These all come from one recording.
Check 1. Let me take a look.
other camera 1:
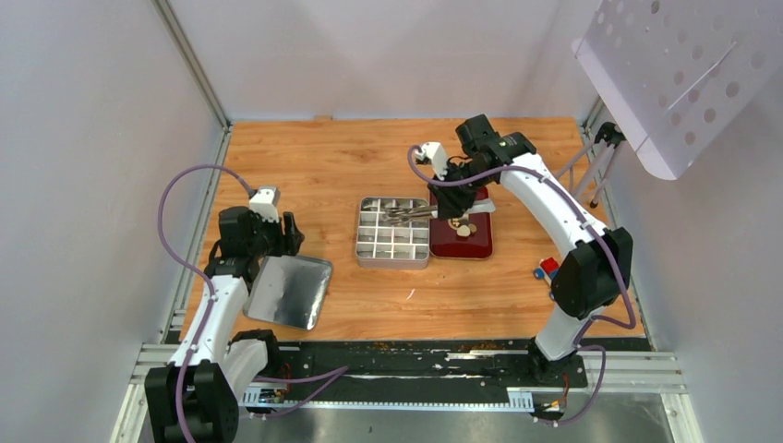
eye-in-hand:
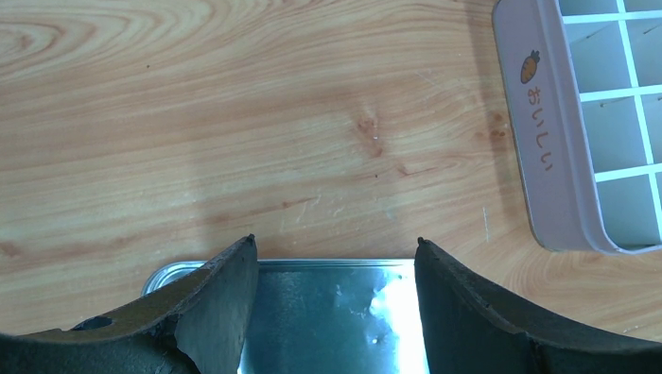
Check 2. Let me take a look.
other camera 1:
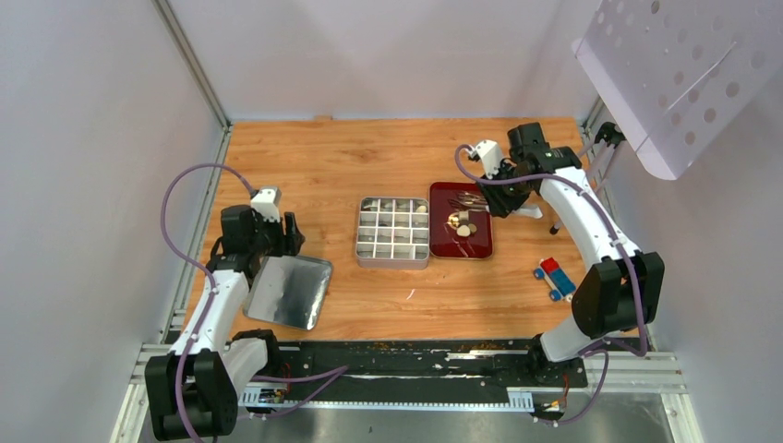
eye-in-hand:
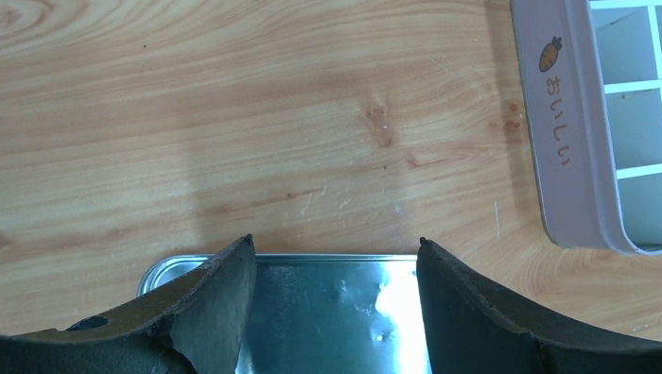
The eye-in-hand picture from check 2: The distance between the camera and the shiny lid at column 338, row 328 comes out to 228 millimeters.
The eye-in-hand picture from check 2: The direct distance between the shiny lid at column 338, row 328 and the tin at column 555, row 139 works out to 169 millimeters.
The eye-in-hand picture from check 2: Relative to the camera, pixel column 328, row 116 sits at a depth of 238 millimeters.
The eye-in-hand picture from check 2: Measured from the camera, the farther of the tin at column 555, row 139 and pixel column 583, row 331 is the tin at column 555, row 139.
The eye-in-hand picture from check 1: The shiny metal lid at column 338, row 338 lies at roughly 235 millimeters from the camera.
